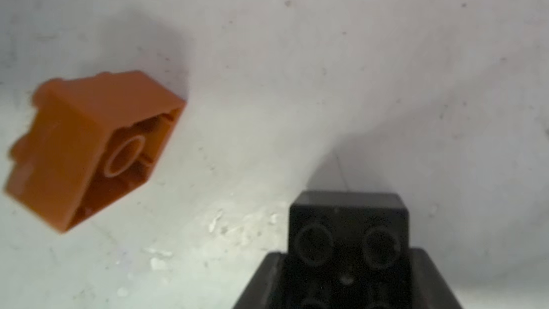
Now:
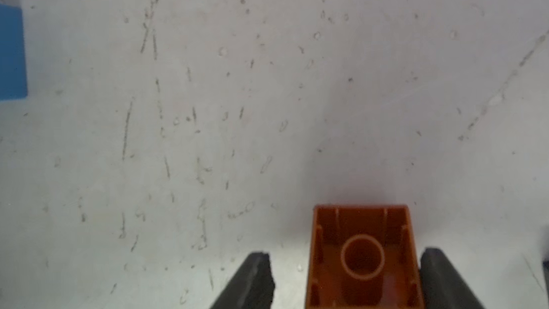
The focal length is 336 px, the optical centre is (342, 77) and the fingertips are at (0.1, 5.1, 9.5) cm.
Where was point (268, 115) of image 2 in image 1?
out of view
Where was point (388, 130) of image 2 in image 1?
out of view
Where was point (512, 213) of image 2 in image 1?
[331, 101]
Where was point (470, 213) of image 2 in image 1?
[285, 90]
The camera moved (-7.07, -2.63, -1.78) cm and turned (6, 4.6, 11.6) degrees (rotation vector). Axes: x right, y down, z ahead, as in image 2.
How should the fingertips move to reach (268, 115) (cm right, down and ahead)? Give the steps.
In image 1: out of view, so can't triangulate
Depth ≈ 12.3 cm
Right of the camera = (x − centre x) × depth ÷ focal length = (268 − 342) × 12.3 ÷ 336 = -2.7 cm
Down from the camera = (y − centre y) × depth ÷ focal length = (115 − 77) × 12.3 ÷ 336 = 1.4 cm
From the fingertips = (right, down, depth) − fingertips = (-2.7, 1.4, 12.3) − (0.1, 5.1, 9.5) = (-2.8, -3.7, 2.8) cm
Between the fingers? no
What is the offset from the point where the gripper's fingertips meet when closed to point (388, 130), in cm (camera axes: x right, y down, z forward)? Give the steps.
In image 1: out of view, so can't triangulate
Depth ≈ 12.2 cm
Right of the camera = (x − centre x) × depth ÷ focal length = (388 − 342) × 12.2 ÷ 336 = 1.7 cm
Down from the camera = (y − centre y) × depth ÷ focal length = (130 − 77) × 12.2 ÷ 336 = 1.9 cm
From the fingertips = (right, down, depth) − fingertips = (1.7, 1.9, 12.2) − (0.1, 5.1, 9.5) = (1.6, -3.2, 2.7) cm
Between the fingers? no
